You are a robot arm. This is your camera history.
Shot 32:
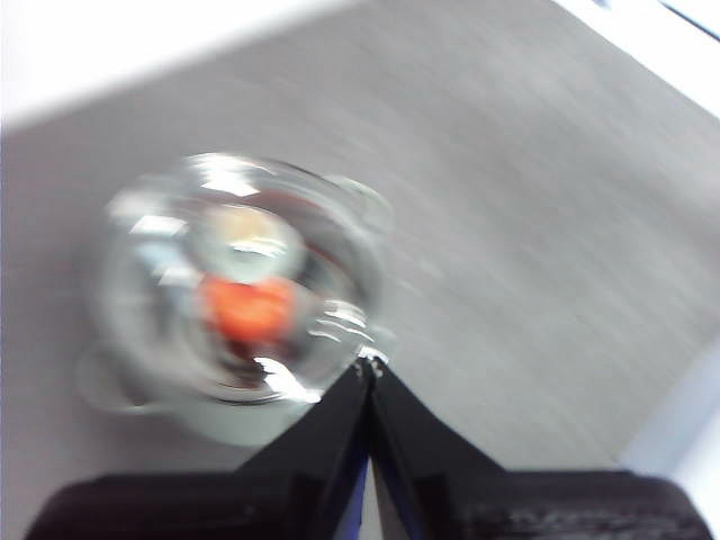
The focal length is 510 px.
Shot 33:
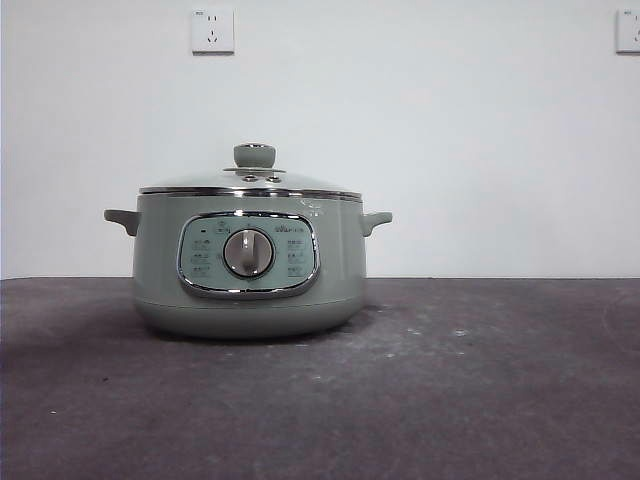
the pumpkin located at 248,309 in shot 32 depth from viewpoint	43.3 cm
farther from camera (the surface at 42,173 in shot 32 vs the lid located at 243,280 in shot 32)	the surface at 42,173 in shot 32
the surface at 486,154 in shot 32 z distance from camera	74.2 cm
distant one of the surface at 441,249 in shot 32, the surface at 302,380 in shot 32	the surface at 441,249 in shot 32
